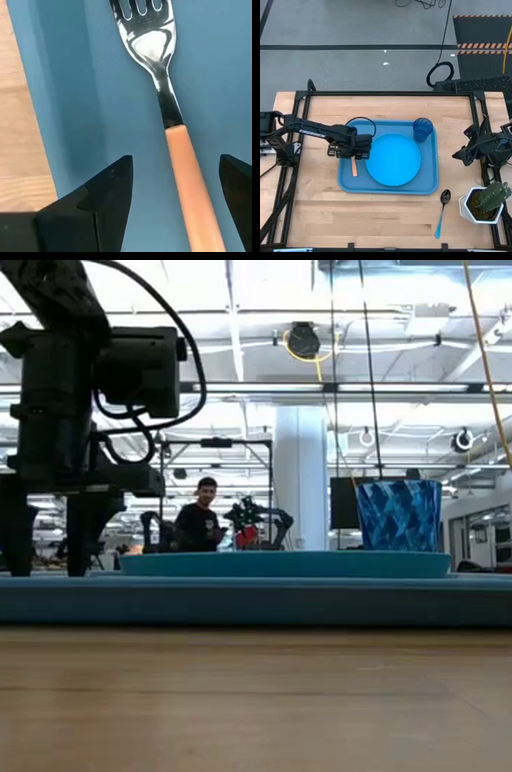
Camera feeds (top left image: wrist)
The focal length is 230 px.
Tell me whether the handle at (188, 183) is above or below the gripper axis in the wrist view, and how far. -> down: 0.5cm
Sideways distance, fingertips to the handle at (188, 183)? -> right: 0.6cm
